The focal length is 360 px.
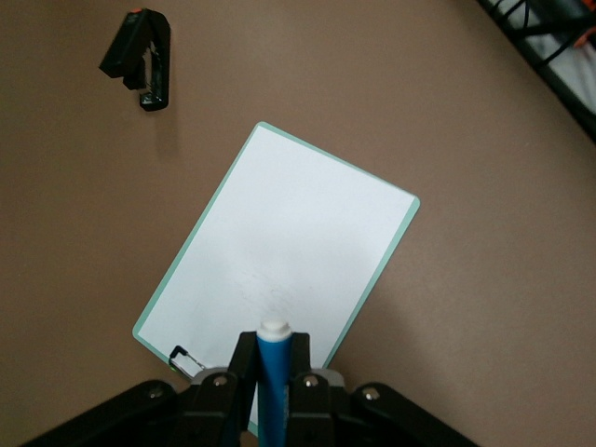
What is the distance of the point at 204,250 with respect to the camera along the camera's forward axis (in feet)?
1.437

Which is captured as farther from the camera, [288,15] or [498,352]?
[288,15]

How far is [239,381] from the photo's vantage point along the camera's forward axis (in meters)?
0.121

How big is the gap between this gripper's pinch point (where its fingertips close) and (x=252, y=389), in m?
0.022

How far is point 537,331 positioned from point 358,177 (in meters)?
0.236

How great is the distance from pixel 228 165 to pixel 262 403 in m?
0.343

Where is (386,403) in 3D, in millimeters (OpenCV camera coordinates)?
(25, 52, 105)

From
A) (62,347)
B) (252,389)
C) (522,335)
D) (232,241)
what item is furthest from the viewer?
(62,347)

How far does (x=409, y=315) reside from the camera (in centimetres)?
37.2

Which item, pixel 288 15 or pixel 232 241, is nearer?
pixel 232 241

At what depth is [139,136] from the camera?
49.6 centimetres

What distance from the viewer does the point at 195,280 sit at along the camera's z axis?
433 mm

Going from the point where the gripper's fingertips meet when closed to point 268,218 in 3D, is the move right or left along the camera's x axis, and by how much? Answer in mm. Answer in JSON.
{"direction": "left", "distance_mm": 26}

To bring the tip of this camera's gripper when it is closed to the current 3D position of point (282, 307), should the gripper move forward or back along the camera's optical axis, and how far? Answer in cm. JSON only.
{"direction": "forward", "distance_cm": 23.8}

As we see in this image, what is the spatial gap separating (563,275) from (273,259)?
29.5cm

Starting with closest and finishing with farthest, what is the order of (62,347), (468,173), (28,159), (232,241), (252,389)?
(252,389) < (468,173) < (232,241) < (62,347) < (28,159)

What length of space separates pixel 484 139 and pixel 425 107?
74mm

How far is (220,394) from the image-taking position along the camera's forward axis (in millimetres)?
111

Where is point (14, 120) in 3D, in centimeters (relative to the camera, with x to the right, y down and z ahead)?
(-44.6, -16.3, 55.7)

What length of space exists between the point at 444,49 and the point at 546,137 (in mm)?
151

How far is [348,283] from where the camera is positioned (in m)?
0.391

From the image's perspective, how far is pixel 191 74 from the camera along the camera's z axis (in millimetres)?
495

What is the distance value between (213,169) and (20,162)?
1.056ft

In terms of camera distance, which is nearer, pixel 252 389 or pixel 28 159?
pixel 252 389

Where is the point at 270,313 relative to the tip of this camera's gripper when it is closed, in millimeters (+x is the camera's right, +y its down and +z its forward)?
(-22, 39, 240)

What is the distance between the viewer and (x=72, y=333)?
46.0cm

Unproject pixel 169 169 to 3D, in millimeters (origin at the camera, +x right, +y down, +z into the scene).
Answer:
(-172, -73, 474)
